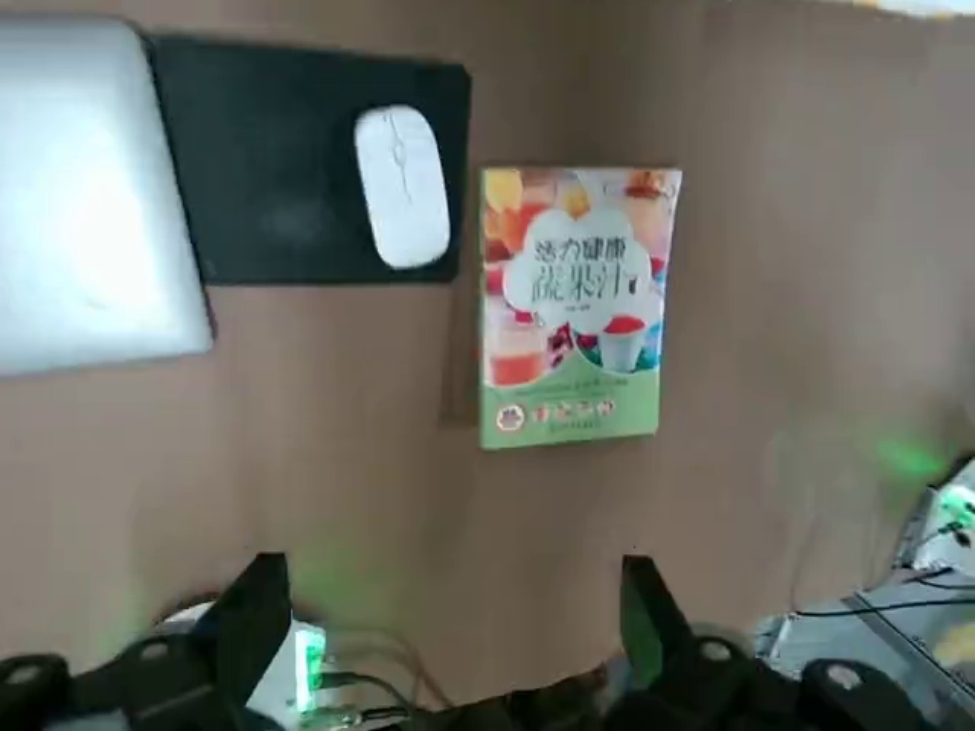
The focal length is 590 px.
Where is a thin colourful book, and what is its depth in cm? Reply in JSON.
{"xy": [573, 236], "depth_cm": 49.4}
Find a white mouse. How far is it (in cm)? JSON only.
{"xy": [398, 153], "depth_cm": 41.2}
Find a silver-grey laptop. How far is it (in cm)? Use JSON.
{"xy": [99, 277], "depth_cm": 40.0}
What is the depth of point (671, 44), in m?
0.463
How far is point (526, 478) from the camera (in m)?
0.608
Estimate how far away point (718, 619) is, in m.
0.832
